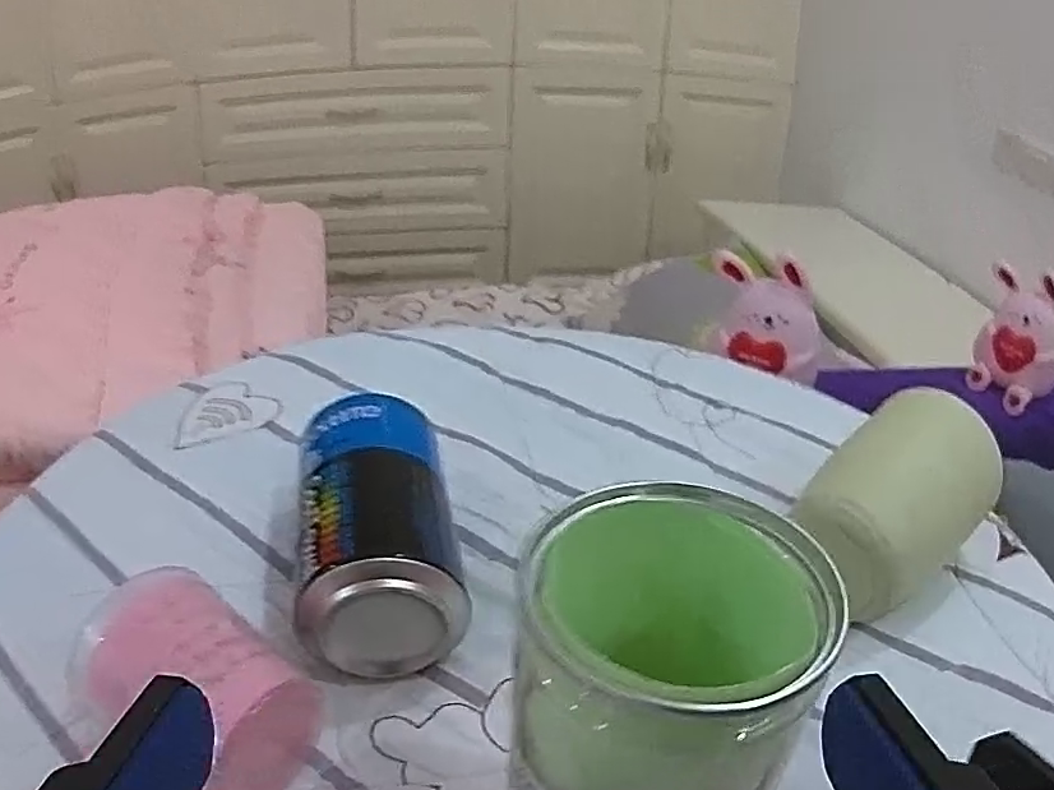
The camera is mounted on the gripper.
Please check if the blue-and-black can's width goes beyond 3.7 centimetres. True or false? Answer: True.
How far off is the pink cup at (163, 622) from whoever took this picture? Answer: 23.3 centimetres.
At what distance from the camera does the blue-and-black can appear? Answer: 26.6 centimetres.
